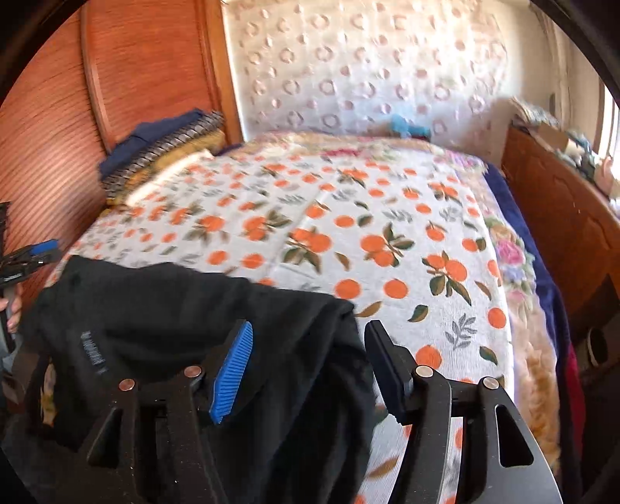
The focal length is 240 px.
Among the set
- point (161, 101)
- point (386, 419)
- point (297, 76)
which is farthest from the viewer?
point (297, 76)

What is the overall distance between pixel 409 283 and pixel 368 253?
47 mm

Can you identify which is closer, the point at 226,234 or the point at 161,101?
the point at 226,234

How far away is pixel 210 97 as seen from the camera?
3.348 ft

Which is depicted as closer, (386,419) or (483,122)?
(386,419)

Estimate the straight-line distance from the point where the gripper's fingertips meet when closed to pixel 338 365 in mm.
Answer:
30

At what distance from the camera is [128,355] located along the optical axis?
5.50 inches

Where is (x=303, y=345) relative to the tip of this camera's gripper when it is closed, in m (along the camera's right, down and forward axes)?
(-0.004, 0.011, 0.012)

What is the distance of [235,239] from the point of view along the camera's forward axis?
0.810ft

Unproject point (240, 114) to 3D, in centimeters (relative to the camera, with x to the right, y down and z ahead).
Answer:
(-66.0, -148.3, 194.4)

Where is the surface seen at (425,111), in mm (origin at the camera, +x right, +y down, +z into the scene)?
(907, -1211, 1431)

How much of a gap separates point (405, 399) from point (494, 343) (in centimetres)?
14.0

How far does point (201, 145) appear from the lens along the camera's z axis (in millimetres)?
482

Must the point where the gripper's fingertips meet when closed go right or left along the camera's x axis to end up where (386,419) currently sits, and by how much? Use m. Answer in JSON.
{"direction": "right", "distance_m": 0.046}

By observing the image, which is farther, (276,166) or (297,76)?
(297,76)

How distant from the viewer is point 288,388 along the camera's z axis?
0.407ft

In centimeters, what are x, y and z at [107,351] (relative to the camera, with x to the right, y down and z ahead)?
(-16.1, 6.8, 13.5)

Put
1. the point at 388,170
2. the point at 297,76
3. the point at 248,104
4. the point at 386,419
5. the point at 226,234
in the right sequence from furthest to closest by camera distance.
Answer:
1. the point at 248,104
2. the point at 297,76
3. the point at 388,170
4. the point at 226,234
5. the point at 386,419

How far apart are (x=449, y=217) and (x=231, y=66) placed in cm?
236.8

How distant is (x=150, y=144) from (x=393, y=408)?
0.579 meters

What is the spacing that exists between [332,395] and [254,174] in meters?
0.341

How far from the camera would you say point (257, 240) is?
0.243 metres

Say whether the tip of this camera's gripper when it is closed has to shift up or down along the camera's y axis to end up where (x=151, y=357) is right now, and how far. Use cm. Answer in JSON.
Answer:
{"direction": "down", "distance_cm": 3.0}

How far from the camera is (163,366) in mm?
138

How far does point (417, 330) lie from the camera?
6.28 inches

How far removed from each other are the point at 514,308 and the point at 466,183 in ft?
2.158

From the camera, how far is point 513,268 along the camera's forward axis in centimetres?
49.4
